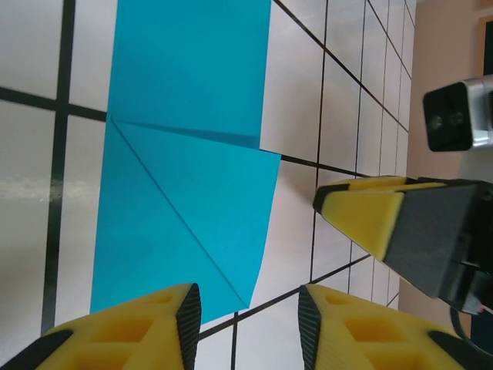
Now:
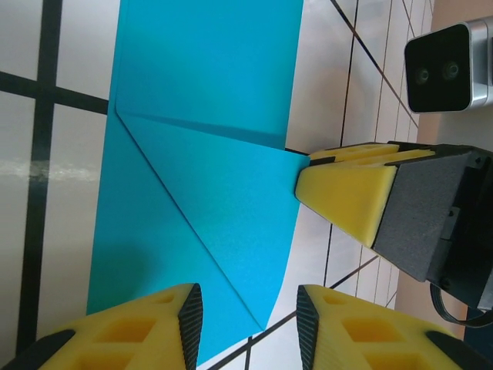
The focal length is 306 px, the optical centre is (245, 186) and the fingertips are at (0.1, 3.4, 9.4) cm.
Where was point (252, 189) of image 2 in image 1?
[234, 185]
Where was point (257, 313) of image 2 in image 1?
[240, 290]
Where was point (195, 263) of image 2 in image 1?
[186, 251]
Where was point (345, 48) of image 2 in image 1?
[316, 63]
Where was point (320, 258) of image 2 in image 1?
[304, 246]
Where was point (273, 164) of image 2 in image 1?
[250, 163]
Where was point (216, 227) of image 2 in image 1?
[205, 220]
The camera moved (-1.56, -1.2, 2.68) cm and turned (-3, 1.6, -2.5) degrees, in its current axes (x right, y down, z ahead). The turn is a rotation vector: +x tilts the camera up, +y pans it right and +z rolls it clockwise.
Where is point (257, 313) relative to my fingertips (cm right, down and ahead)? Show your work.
Match in image 1: (240, 290)
Lens distortion: small
Without the rotation = (240, 290) rotated by (3, -1.6, 2.5) degrees = (227, 272)
Disparity in y = 272 − 313 = -41 px
Pixels from centre = 272 − 186 = 86 px
Depth = (focal length × move down − pixels from centre × move ahead) / disparity = (306 × (-1.2) − 86 × 2.68) / (-41) = (-367.2 − 230.48) / (-41) = -597.68 / (-41) = 14.6 cm
Right of the camera = (x − centre x) × depth / focal length = (257 − 245) × 14.6 / 306 = 0.6 cm
Down from the camera = (y − centre y) × depth / focal length = (313 − 186) × 14.6 / 306 = 6.1 cm
From the fingertips = (right, down, depth) − fingertips = (0.6, 6.1, 14.6) − (0.1, 3.4, 9.4) = (0.5, 2.7, 5.2) cm
Is that point where the fingertips would close? no
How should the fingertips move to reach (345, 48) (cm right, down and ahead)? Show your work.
Match in image 1: (316, 63)
Lens distortion: small
Without the rotation = (316, 63) rotated by (3, -1.6, 2.5) degrees = (314, 48)
Disparity in x = 314 − 345 = -31 px
Pixels from centre = 314 − 245 = 69 px
Depth = (focal length × move right − pixels from centre × move ahead) / disparity = (306 × (-1.56) − 69 × 2.68) / (-31) = (-477.36 − 184.92) / (-31) = -662.28 / (-31) = 21.4 cm
Right of the camera ≈ 7.1 cm
Down from the camera ≈ -9.8 cm
From the fingertips = (right, down, depth) − fingertips = (7.1, -9.8, 21.4) − (0.1, 3.4, 9.4) = (7.0, -13.2, 12.0) cm
Is that point where the fingertips would close? no
